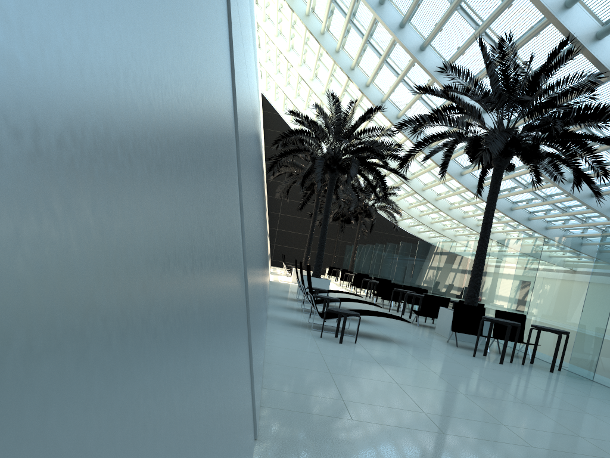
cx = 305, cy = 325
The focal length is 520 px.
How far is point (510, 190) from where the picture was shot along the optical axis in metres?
22.4

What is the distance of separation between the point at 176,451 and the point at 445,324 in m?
11.9

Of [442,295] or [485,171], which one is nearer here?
[485,171]

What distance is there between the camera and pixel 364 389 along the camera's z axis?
5.66 meters

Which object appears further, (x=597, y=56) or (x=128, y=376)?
(x=597, y=56)

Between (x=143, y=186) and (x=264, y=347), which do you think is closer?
(x=143, y=186)

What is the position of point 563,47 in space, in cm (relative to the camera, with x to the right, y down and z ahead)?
(523, -563, 1052)

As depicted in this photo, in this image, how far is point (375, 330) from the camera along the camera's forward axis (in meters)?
11.1

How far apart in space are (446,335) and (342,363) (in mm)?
5956

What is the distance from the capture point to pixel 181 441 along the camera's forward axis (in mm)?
993

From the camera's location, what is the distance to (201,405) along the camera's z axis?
127cm

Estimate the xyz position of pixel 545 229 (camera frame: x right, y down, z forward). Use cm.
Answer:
(1116, -447, 2411)

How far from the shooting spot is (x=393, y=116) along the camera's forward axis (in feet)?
75.3

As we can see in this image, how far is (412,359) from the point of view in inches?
324

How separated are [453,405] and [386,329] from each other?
614cm

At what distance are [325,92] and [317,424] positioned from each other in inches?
1088

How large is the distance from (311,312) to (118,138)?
11772 millimetres

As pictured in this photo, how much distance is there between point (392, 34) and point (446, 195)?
40.1 ft

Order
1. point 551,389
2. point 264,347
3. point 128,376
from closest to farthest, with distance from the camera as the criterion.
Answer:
1. point 128,376
2. point 264,347
3. point 551,389

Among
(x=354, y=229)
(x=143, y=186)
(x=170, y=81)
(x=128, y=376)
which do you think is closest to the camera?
(x=128, y=376)

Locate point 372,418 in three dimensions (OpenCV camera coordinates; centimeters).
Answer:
(59, 82, 460)

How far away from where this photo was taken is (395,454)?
3.82 metres

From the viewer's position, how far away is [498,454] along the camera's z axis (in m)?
4.24
